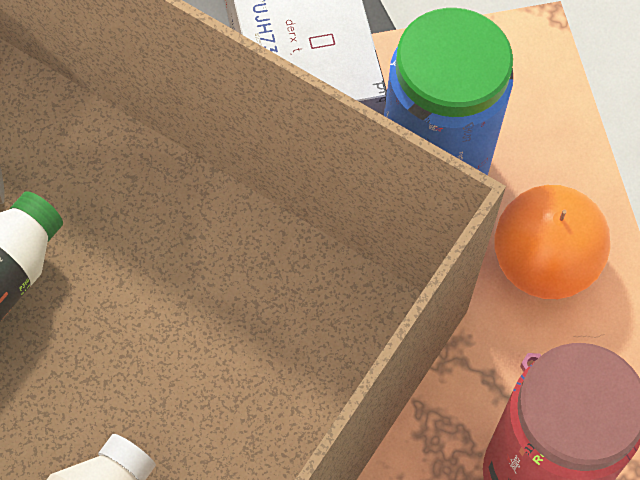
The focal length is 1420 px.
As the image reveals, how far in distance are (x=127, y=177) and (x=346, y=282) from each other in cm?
15.5

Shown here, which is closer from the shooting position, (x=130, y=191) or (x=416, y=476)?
(x=416, y=476)

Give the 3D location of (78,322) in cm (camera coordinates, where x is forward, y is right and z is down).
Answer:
(85.7, -14.6, 5.0)

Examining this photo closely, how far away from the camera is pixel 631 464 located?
2.723ft

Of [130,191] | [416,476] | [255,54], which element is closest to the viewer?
[255,54]

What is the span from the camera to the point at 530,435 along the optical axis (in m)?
0.700

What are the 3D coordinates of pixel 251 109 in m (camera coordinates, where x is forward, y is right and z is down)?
(0.802, -0.039, -0.074)

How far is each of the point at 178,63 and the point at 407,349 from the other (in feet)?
0.727

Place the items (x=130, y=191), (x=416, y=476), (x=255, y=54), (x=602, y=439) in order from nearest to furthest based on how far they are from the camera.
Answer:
(x=602, y=439) < (x=255, y=54) < (x=416, y=476) < (x=130, y=191)

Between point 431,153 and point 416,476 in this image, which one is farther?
point 416,476

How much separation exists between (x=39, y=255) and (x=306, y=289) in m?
0.162

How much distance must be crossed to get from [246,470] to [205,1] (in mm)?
328

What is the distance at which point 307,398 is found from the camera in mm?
840

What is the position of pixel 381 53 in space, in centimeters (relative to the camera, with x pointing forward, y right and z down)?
(94.4, 4.1, -12.4)

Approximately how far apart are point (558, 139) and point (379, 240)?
6.10 inches

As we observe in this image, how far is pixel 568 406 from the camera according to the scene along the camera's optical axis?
701mm

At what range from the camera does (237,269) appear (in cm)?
87.3

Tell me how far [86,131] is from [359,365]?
0.769ft

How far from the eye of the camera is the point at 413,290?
0.870 metres

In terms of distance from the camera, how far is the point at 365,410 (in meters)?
0.695

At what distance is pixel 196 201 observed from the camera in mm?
892

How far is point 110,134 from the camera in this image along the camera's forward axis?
2.988ft

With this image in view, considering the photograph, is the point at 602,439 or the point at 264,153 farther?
the point at 264,153
